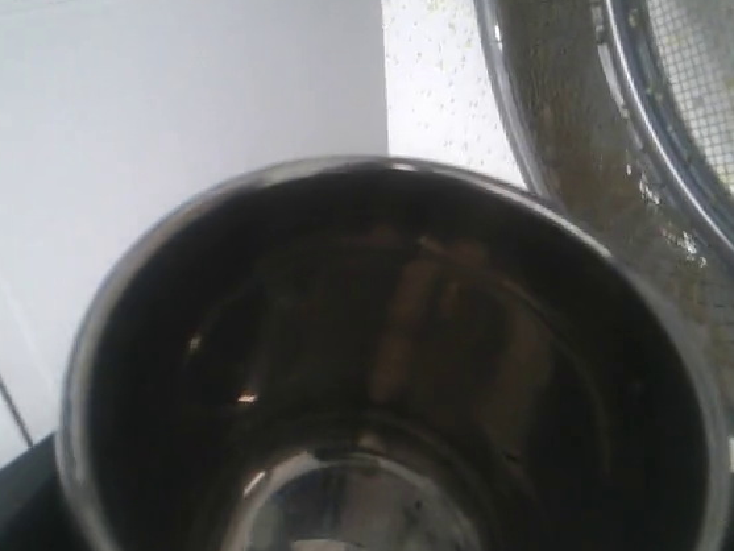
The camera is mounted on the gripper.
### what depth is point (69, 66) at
0.648 meters.

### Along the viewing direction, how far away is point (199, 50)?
The depth is 0.696 meters.

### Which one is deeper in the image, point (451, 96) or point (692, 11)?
I think point (451, 96).

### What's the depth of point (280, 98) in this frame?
Roughly 0.766 meters from the viewpoint.

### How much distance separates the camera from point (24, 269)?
Approximately 0.748 meters.

